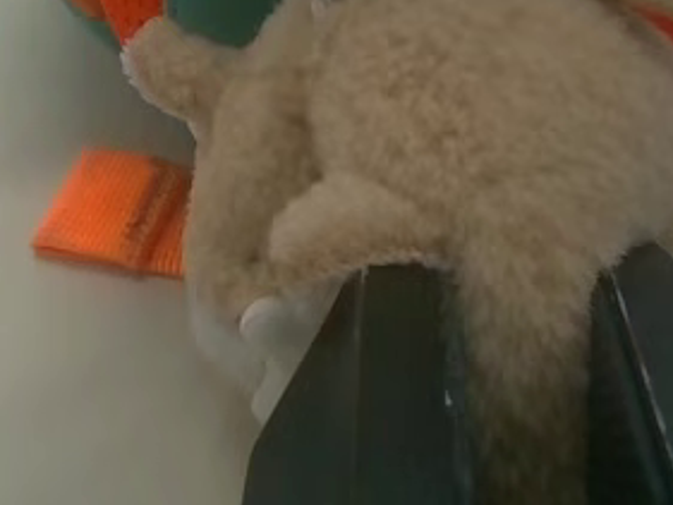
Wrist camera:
Looking at this photo, what's the depth of the spot at (209, 101)? -> 0.109 m, roughly.
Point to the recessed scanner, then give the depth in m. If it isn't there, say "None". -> None
Along the viewing direction, how far away is the spot at (549, 56)? -> Estimated at 0.084 m.
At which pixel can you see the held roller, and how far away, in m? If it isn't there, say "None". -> None
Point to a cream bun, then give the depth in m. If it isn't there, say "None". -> None
From the camera's point of view, is the tan plush bear located at (473, 108) more than 0.1 m away? True or false? If it isn't there, say "None". -> False.
